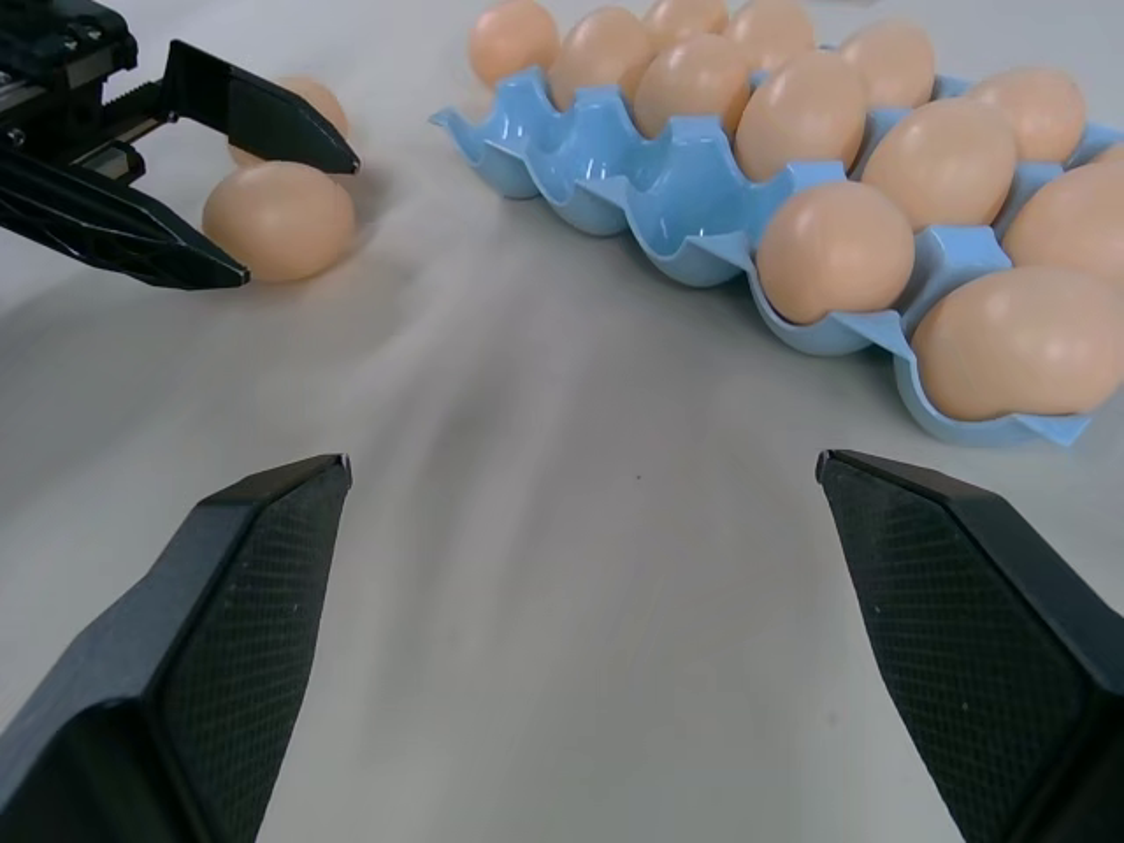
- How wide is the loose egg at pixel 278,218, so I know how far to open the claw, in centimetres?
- 5.2 centimetres
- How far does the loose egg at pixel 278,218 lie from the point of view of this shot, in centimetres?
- 24.2 centimetres
